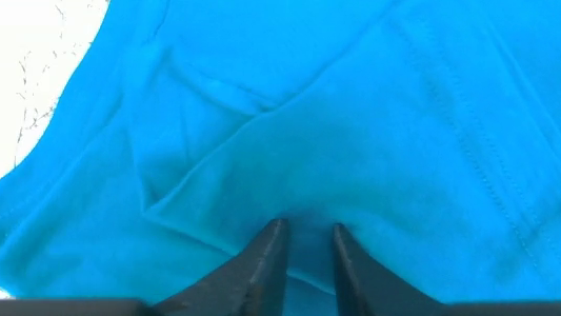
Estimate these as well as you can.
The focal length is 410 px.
Query: On which side, left or right, of the fingers is the cloth located at (427, 87)?
Result: Right
Query: Still short of the cloth located at (427, 87) after the jaws advance 80 millimetres straight ahead? (Y/N)
Result: N
